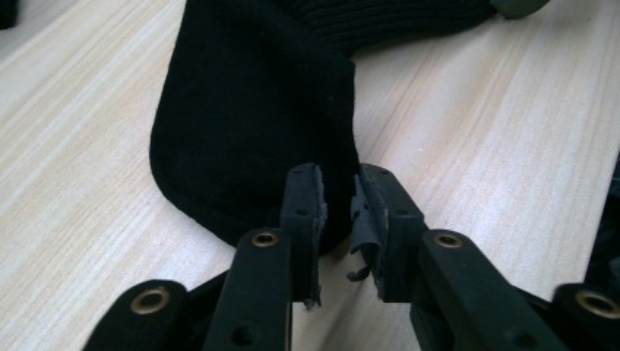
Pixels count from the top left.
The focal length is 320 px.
depth at the surface at (560,41): 6 inches
depth at the surface at (32,38): 6 inches
depth at the surface at (512,125): 5 inches
depth at the surface at (337,297): 4 inches
